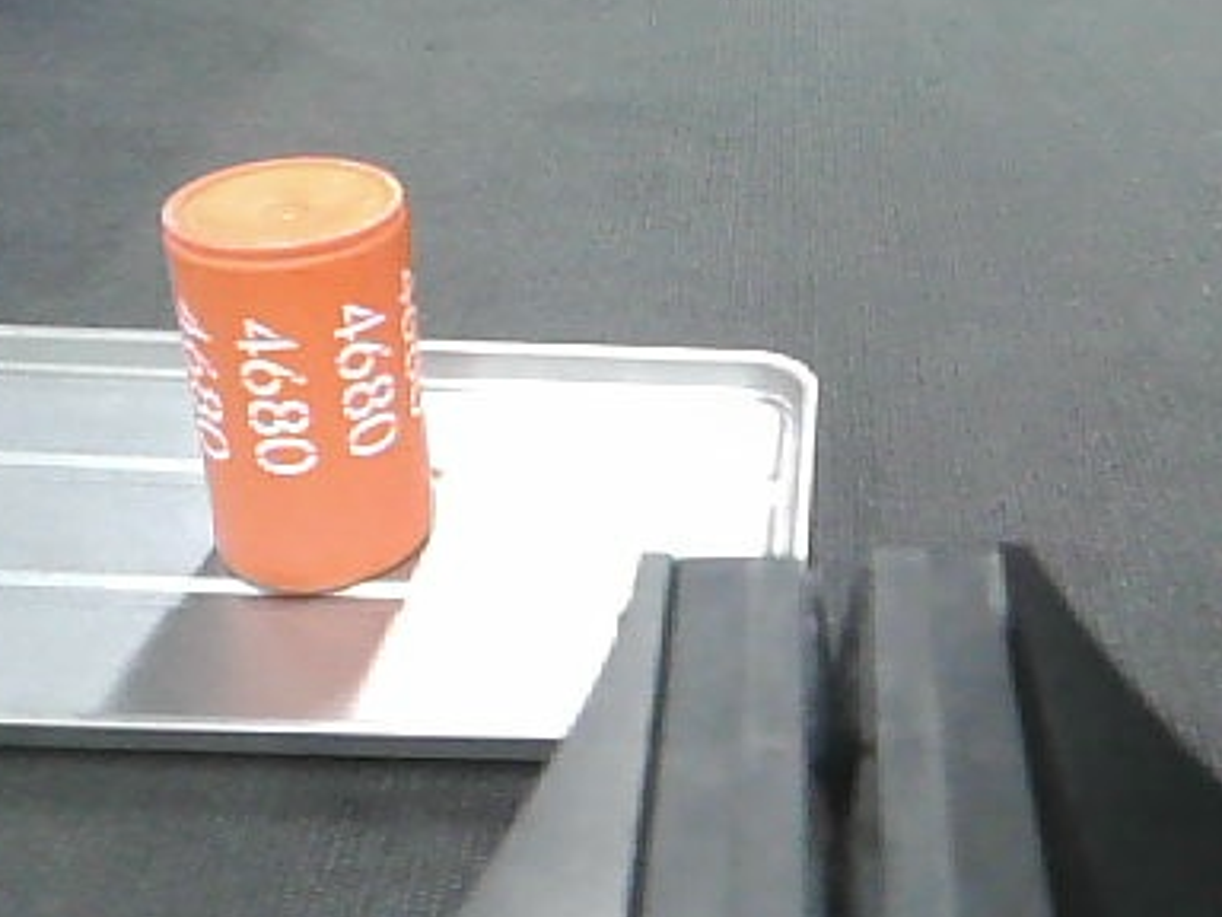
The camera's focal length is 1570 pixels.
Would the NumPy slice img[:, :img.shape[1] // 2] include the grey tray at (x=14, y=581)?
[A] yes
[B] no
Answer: [A] yes
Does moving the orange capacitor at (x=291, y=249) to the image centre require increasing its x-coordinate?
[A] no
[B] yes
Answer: [B] yes
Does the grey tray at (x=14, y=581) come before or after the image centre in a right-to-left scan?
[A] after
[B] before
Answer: [A] after
